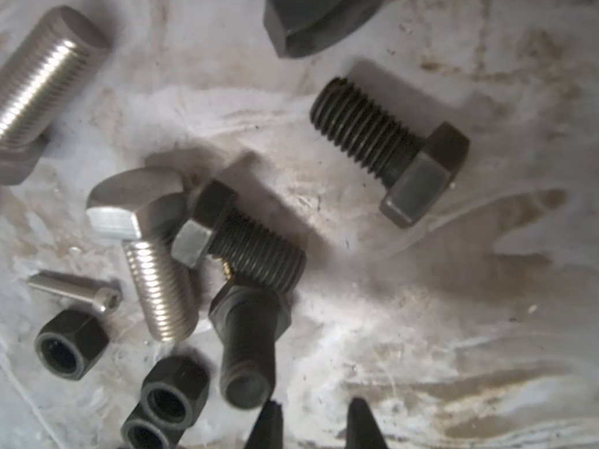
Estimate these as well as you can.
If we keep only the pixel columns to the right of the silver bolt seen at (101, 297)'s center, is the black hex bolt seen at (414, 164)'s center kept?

yes

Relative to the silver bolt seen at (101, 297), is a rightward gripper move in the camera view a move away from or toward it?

away from

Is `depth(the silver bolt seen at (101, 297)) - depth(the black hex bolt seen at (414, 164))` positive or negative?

positive

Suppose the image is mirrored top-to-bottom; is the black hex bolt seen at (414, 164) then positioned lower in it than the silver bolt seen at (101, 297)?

yes

